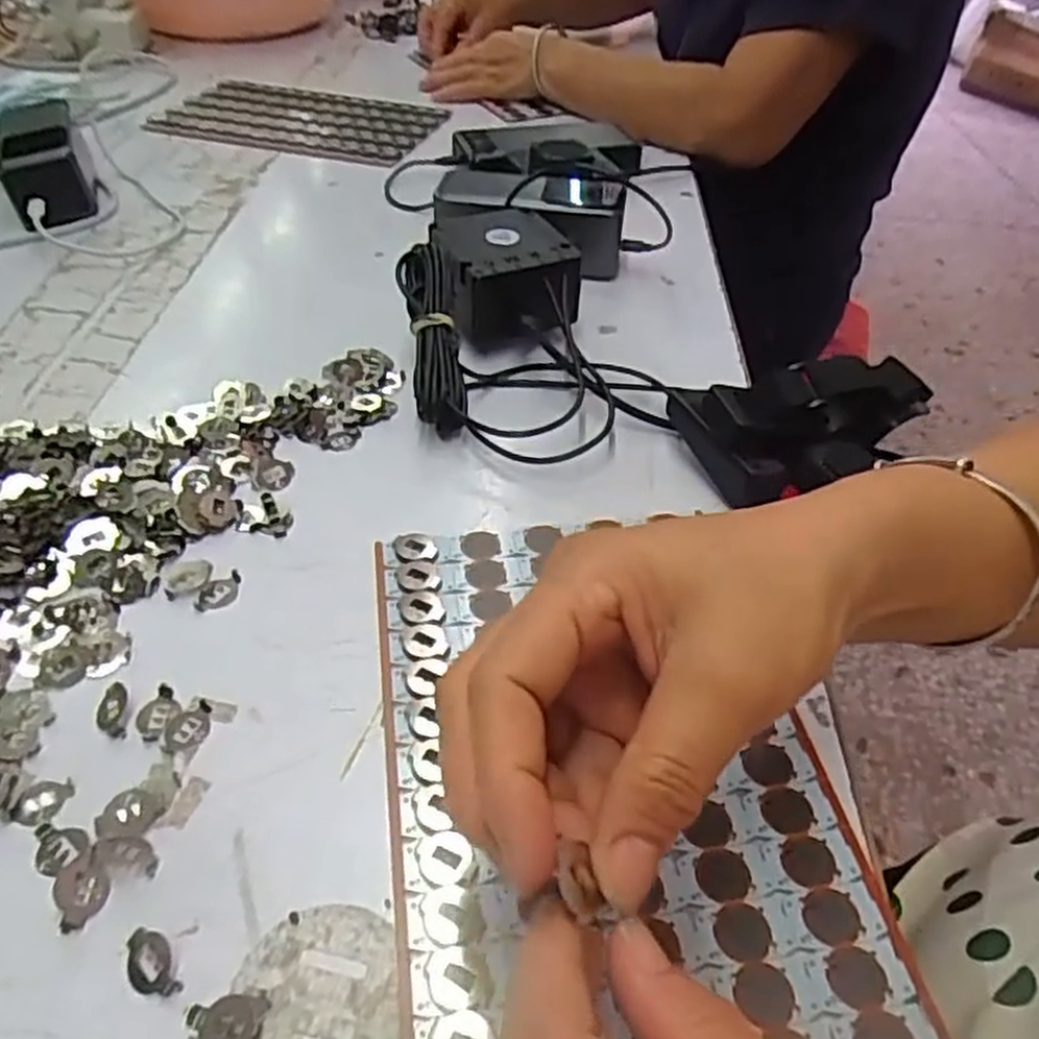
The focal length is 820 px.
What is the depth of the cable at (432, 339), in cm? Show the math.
Opposite edges: (418, 243), (449, 438)
Physical size ≈ 10.8 cm
Apparent size = √((449 - 418)² + (438 - 243)²) = 197 px
Distance from the camera = focal length · physical size / apparent size = 820 · 10.8 / 197 = 45.0 cm
